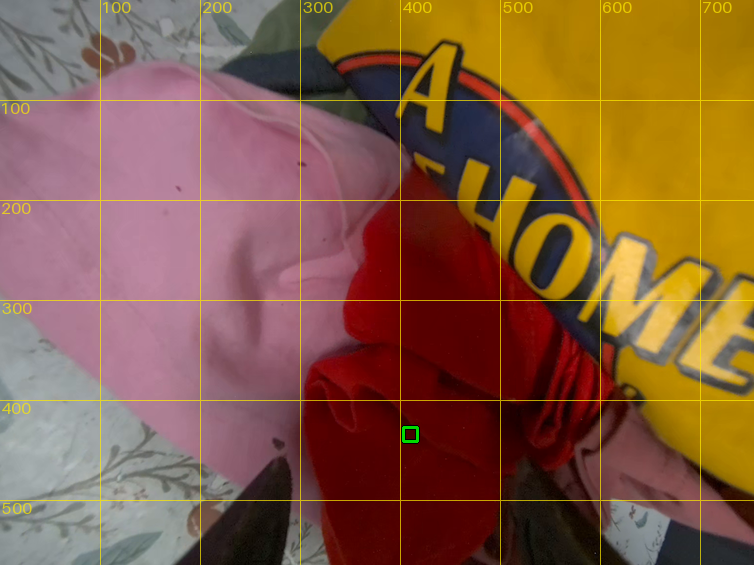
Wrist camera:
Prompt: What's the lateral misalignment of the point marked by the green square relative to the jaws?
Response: right: 0.3 centimetres

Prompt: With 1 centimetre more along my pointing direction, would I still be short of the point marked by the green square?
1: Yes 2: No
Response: 1

